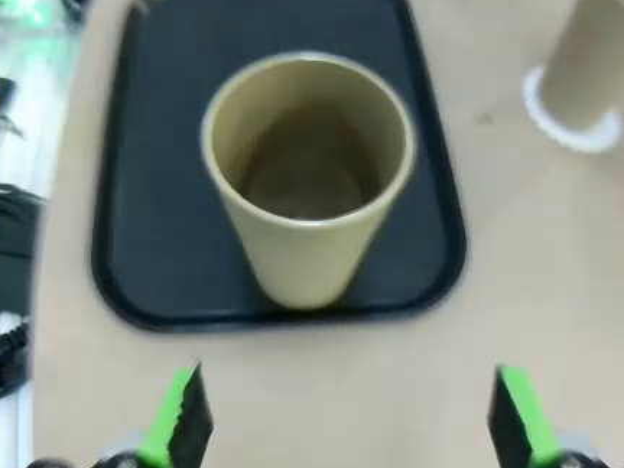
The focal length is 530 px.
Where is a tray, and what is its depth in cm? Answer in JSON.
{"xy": [169, 267], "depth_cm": 35.0}
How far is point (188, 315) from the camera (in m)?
0.336
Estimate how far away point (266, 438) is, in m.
0.314
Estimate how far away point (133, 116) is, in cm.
39.7
